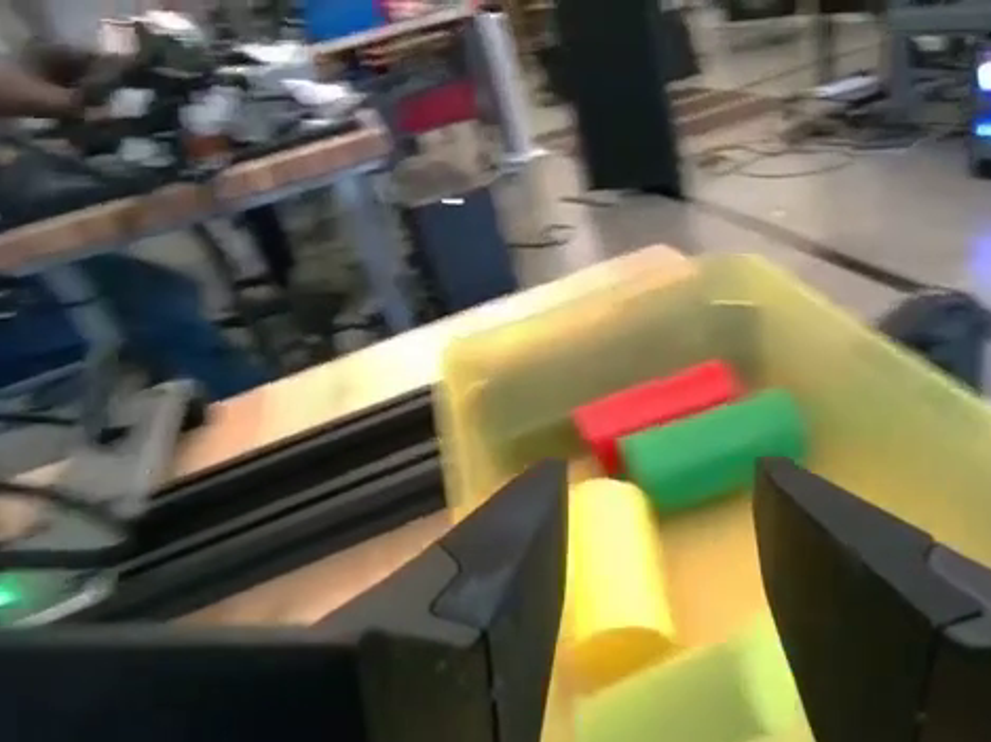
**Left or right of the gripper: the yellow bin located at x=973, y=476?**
right

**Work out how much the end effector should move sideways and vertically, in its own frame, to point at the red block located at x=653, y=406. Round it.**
right 1cm / down 5cm

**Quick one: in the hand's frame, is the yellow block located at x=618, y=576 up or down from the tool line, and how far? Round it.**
down 6cm

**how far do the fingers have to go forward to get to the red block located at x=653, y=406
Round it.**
14cm

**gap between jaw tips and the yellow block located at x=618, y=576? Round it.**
9cm

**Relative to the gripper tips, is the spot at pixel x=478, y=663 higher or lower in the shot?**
lower

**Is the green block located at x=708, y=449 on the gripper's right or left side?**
right

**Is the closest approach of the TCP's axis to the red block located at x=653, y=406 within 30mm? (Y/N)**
N

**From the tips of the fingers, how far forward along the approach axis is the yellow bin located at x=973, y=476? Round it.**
5cm

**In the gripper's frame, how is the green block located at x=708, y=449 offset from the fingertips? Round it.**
right 3cm / down 5cm / forward 11cm

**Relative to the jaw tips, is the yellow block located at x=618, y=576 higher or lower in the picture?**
lower

